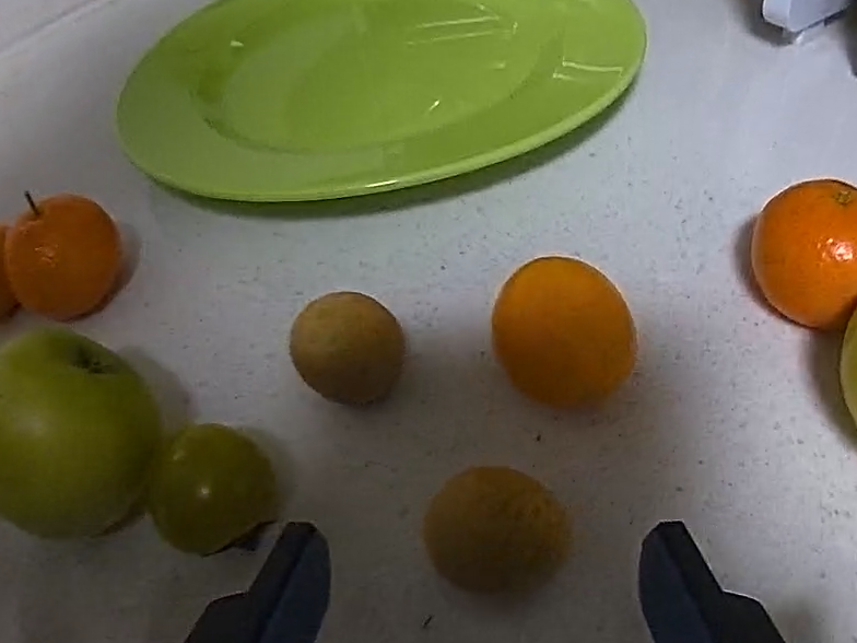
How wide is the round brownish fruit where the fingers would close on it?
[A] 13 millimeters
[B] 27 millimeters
[B] 27 millimeters
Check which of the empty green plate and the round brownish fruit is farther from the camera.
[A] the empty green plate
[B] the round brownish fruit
[A] the empty green plate
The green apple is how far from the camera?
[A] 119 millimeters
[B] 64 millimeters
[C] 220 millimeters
[A] 119 millimeters
